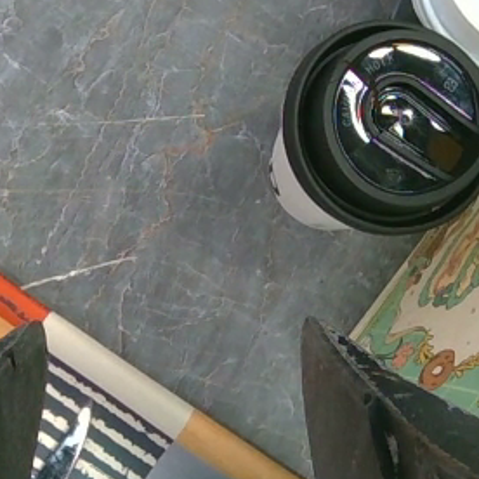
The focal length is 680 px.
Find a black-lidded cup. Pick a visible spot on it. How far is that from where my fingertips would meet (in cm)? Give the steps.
Where the fingertips would meet: at (172, 335), depth ≈ 14.9 cm
Black-lidded cup: at (387, 136), depth ≈ 26.4 cm
Ahead = object depth − fingertip depth = 26.4 − 14.9 = 11.5 cm
Right of the fingertips ≈ 8.2 cm
Down from the fingertips ≈ -6.3 cm
Total distance = √(ahead² + right² + down²) = √(11.5² + 8.2² + (-6.3)²) = 15.5 cm
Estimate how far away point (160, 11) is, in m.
0.389
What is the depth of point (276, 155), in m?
0.331
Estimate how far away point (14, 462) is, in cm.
12.0
